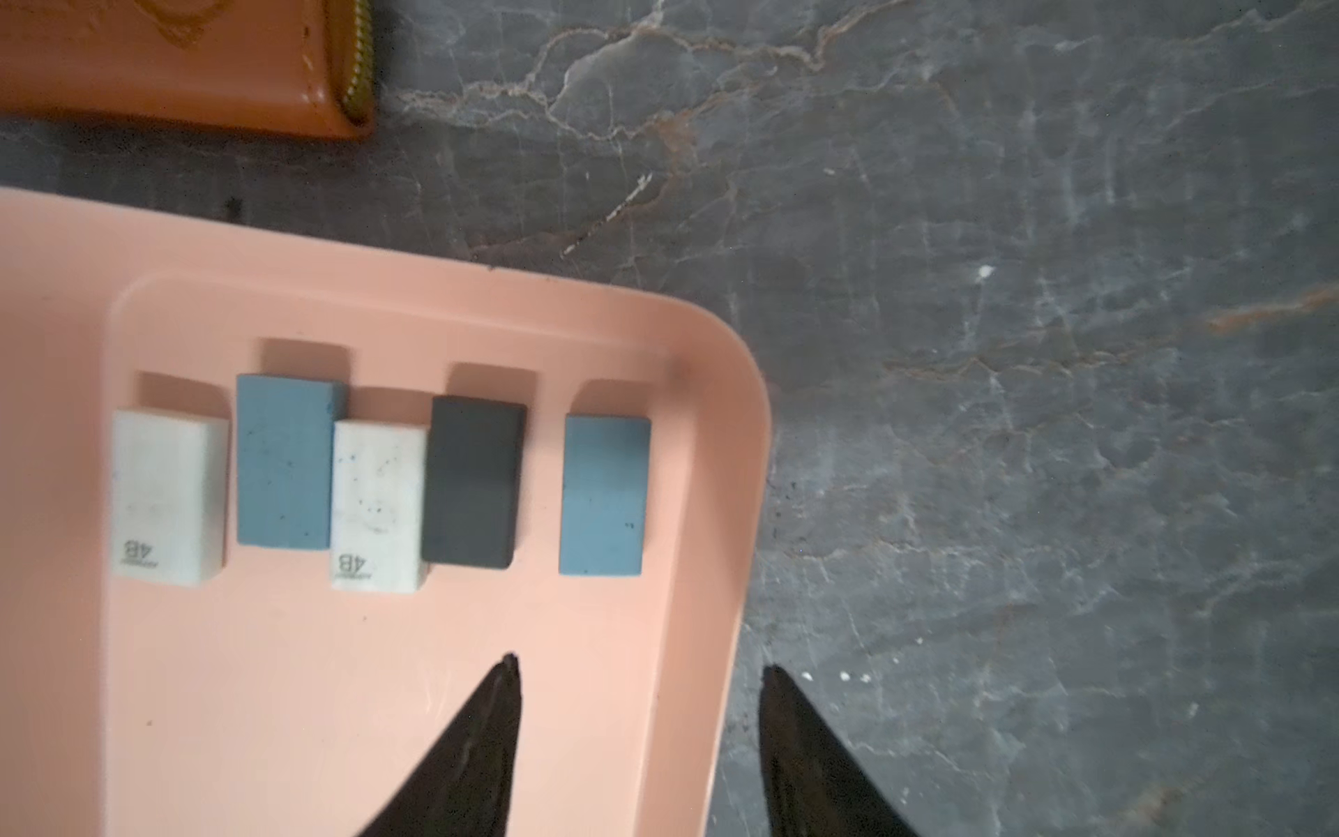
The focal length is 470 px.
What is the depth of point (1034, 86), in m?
0.152
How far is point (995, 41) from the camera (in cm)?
14.9
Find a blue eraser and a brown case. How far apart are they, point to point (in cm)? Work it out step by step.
Blue eraser: pixel (603, 496), depth ≈ 13.9 cm
Brown case: pixel (181, 64), depth ≈ 10.3 cm
Gap in the image plane ≈ 12.9 cm
Depth gap = 13.9 − 10.3 = 3.6 cm
Straight-line distance = √(gap in the image plane² + depth gap²) = √(12.9² + 3.6²) = 13.4 cm
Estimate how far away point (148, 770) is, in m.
0.142
